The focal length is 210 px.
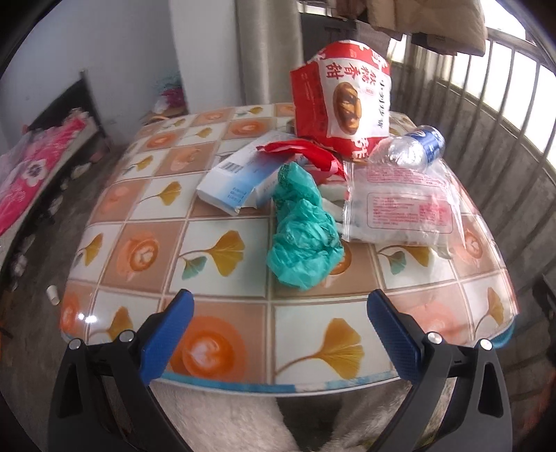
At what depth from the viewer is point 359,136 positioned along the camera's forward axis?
0.24 m

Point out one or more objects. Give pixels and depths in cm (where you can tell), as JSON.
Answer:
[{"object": "crumpled teal plastic bag", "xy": [302, 240], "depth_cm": 15.1}, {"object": "clear plastic packet", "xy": [400, 205]}, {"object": "table", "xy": [222, 334], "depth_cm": 15.4}, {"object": "crushed clear bottle", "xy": [414, 146]}, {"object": "red wrapper", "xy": [306, 153], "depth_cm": 21.7}]

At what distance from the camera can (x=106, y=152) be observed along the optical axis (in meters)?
1.70

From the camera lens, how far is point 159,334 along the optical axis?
0.230ft

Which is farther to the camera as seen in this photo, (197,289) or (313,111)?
(313,111)

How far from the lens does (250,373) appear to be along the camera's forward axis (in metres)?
0.13

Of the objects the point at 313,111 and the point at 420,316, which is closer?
the point at 420,316

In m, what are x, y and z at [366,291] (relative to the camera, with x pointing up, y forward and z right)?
(-0.050, 0.171, 0.077)

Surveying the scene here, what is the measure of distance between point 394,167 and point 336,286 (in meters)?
0.14

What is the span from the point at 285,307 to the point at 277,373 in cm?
5.4

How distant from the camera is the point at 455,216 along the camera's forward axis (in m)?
0.16

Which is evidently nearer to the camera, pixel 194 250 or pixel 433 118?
pixel 194 250

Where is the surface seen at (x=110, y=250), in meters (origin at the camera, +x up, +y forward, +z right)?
(-0.020, 0.210, -0.211)

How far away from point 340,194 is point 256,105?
39.2 cm

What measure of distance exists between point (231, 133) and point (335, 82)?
231 millimetres

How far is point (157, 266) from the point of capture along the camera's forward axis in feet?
0.64

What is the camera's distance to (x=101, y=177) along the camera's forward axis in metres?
1.38

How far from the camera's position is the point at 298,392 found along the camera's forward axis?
0.409 ft
